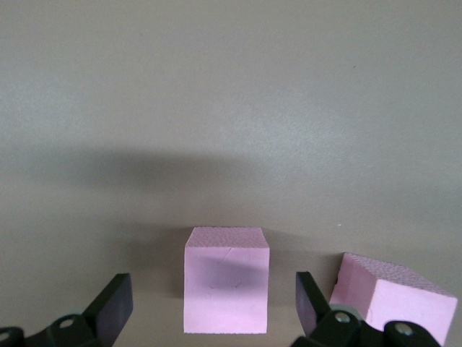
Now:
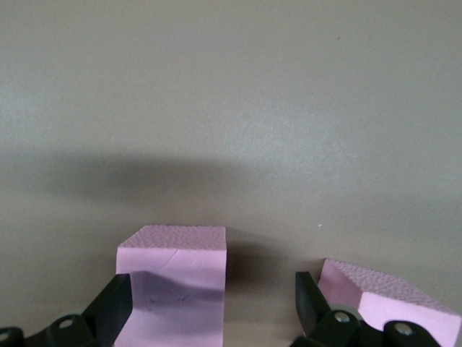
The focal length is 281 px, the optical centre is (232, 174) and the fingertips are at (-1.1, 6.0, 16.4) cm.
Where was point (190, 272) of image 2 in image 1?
[242, 265]
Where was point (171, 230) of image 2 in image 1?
[217, 231]
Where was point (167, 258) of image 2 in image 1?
[223, 254]
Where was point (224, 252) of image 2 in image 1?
[268, 249]
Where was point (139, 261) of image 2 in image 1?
[202, 257]
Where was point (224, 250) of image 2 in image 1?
[267, 247]
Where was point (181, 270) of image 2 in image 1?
[235, 264]
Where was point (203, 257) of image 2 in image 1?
[251, 253]
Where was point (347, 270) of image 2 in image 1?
[363, 262]
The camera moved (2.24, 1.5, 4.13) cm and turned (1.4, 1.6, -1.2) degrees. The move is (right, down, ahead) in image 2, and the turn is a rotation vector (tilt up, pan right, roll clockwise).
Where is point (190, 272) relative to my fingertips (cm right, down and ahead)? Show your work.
Same point in image 1: (242, 265)
Lens distortion: small
Without the rotation = (242, 265) rotated by (-1.4, -1.6, 1.2) degrees = (232, 273)
Shift in x = 232 - 190 = 42 px
Pixels from centre = 232 - 232 = 0 px
Depth = (focal length · move right - pixels from centre · move ahead) / shift = (281 · 2.24 - 0 · 4.13) / 42 = (629.44 - 0) / 42 = 629.44 / 42 = 15.0 cm
Right of the camera = (x - centre x) · depth / focal length = (190 - 232) · 15.0 / 281 = -2.2 cm
Down from the camera = (y - centre y) · depth / focal length = (272 - 174) · 15.0 / 281 = 5.2 cm
From the fingertips = (right, down, depth) - fingertips = (-2.2, 5.2, 15.0) - (-1.1, 6.0, 16.4) = (-1.1, -0.8, -1.4) cm
Between the fingers? yes
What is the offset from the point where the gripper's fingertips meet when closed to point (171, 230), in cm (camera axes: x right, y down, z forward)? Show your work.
Same point in image 1: (217, 231)
Lens distortion: small
Without the rotation = (217, 231) rotated by (-1.4, -1.6, 1.2) degrees = (208, 238)
Shift in x = 208 - 171 = 37 px
Pixels from centre = 208 - 232 = -24 px
Depth = (focal length · move right - pixels from centre · move ahead) / shift = (281 · 2.24 - (-24) · 4.13) / 37 = (629.44 - (-99.12)) / 37 = 728.56 / 37 = 19.7 cm
Right of the camera = (x - centre x) · depth / focal length = (171 - 232) · 19.7 / 281 = -4.3 cm
Down from the camera = (y - centre y) · depth / focal length = (230 - 174) · 19.7 / 281 = 3.9 cm
From the fingertips = (right, down, depth) - fingertips = (-4.3, 3.9, 19.7) - (-1.1, 6.0, 16.4) = (-3.2, -2.1, 3.3) cm
Between the fingers? no
